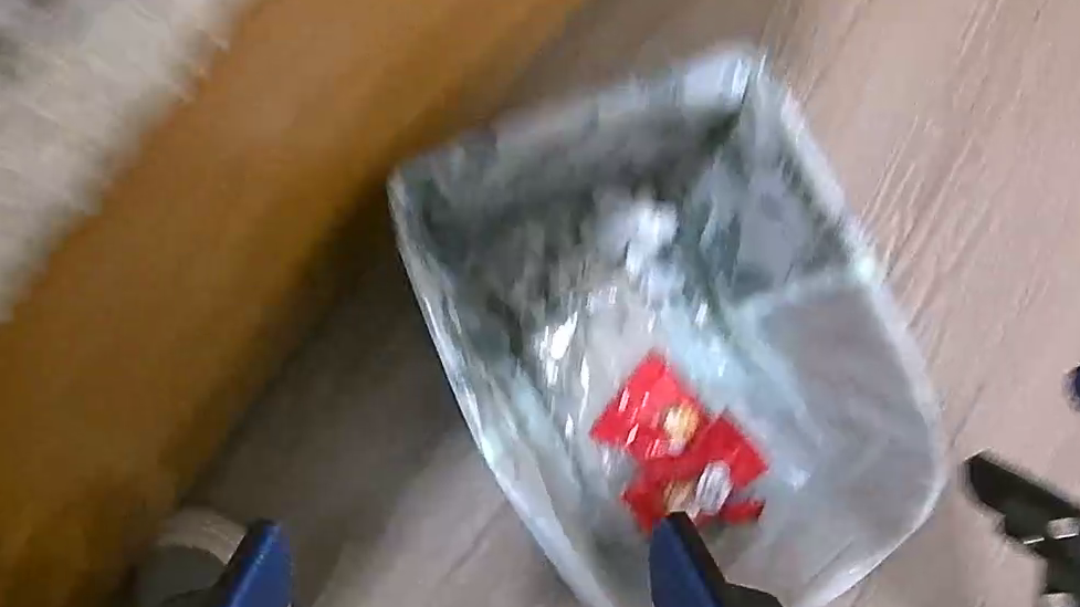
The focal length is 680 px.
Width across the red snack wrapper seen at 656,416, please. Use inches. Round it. Looks like 2 inches.
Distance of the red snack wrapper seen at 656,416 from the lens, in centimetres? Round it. Estimated at 41 centimetres.
